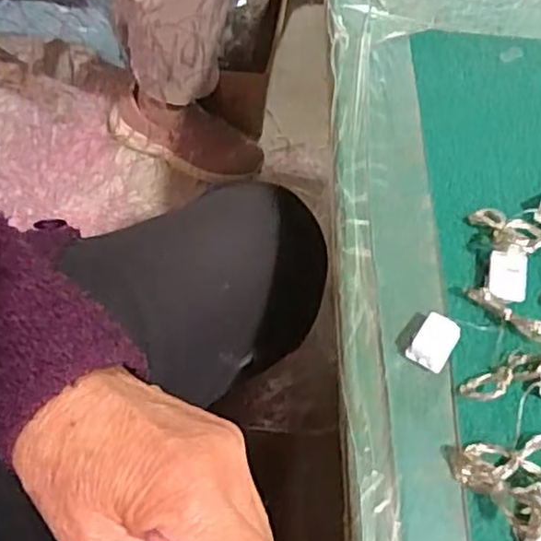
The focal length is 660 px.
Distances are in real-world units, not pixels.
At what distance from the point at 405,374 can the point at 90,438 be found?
190 mm

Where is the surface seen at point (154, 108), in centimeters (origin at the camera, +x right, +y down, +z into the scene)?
(-17.7, -24.7, 97.8)

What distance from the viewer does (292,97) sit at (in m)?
1.171

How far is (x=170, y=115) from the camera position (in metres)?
0.994

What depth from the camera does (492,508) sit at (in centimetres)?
33.7

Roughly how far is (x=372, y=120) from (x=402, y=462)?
215 millimetres

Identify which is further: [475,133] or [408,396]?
[475,133]

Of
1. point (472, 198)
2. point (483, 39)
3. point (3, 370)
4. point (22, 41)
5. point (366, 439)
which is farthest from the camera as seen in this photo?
point (22, 41)

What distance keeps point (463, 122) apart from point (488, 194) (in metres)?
0.055

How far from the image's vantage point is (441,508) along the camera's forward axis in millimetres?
338

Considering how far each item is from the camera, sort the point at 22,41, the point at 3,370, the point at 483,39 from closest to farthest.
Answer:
the point at 3,370 < the point at 483,39 < the point at 22,41

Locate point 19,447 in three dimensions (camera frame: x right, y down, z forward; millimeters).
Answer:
(-91, 64, 236)

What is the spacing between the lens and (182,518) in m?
0.214

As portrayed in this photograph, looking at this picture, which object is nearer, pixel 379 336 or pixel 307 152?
pixel 379 336

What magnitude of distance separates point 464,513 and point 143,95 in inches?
31.00

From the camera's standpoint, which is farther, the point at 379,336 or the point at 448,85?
the point at 448,85

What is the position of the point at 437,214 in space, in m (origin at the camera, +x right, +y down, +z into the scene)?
(0.101, -0.035, 0.410)

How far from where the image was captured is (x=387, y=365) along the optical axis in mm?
364

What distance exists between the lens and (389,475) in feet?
1.113

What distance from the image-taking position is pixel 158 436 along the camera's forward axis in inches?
8.99

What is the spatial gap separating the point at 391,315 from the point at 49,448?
0.690 ft

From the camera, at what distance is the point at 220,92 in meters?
1.054

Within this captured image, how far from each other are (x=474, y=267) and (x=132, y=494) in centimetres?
25.2
